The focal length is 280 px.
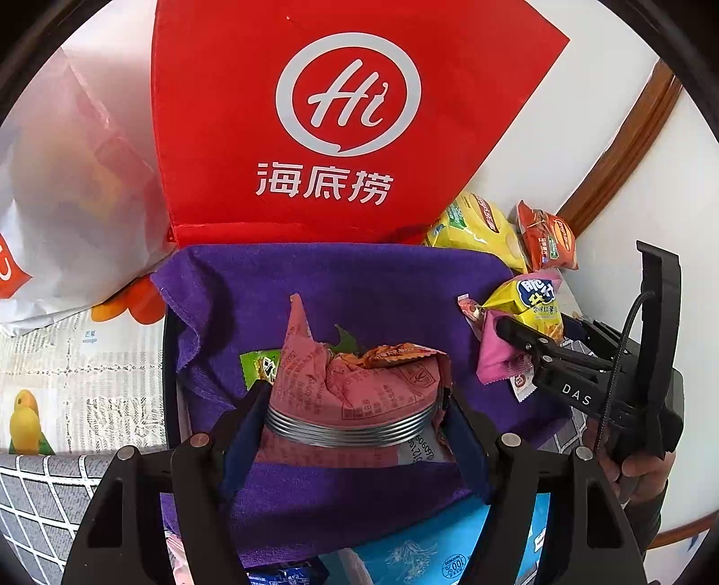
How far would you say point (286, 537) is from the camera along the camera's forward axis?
0.397 feet

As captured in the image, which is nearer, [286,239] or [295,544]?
[295,544]

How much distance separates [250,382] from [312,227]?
0.399 ft

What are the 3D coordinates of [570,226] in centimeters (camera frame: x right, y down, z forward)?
(48.2, -19.3, 45.6)

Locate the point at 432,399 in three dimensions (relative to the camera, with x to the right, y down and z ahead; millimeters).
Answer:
(30, 33, 99)

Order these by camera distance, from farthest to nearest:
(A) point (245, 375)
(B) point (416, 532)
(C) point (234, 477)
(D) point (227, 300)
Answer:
(D) point (227, 300), (A) point (245, 375), (B) point (416, 532), (C) point (234, 477)

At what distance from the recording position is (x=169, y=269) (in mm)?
158

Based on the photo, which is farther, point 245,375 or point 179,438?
point 245,375

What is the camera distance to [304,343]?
11.0 cm

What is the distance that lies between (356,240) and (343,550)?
0.22 m

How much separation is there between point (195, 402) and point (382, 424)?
125 mm

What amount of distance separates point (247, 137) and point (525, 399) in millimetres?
310

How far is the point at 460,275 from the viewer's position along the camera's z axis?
0.27 meters

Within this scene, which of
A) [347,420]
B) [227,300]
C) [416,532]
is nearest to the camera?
[347,420]

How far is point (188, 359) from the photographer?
142 millimetres

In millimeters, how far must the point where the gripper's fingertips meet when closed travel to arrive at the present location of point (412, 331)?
116

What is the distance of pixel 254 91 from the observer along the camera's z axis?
0.334ft

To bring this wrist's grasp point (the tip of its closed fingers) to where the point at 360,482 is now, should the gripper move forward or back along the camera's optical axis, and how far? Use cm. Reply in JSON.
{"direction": "forward", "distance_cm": 2.7}

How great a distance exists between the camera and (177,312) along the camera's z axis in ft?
0.48

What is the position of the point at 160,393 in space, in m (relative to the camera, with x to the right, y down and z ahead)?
(-0.135, 0.056, 0.151)

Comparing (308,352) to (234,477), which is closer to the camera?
(234,477)

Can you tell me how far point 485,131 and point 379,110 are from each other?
0.255 feet

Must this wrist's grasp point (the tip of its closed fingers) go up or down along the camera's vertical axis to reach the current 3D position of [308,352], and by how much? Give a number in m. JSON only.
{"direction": "up", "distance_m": 0.019}

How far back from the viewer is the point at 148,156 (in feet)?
0.49

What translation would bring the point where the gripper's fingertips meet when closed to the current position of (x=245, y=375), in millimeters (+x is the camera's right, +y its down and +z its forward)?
(-72, 7, 40)

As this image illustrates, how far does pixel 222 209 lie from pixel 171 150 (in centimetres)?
6.0

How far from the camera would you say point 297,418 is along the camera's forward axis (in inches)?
3.64
